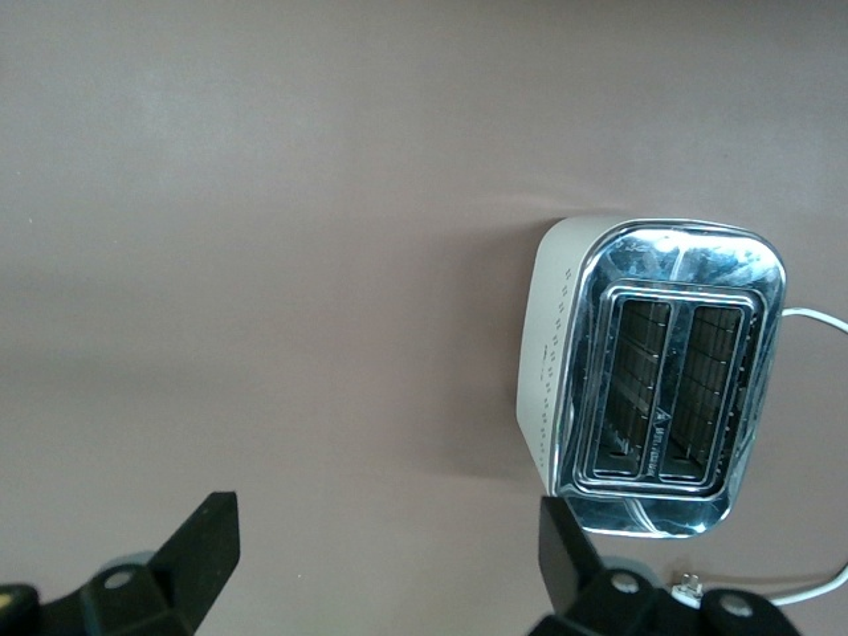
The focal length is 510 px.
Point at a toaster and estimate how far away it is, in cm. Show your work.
Position in the image: (652, 321)
Opposite edges: (619, 533), (667, 220)
Apparent size = sqrt((667 - 619)**2 + (533 - 220)**2) = 317 px
True size ~ 24.2 cm
Distance = focal length * true size / apparent size = 510 * 24.2 / 317 = 38.9 cm
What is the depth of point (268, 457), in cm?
57.5
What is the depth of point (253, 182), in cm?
51.4
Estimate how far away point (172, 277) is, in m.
0.533
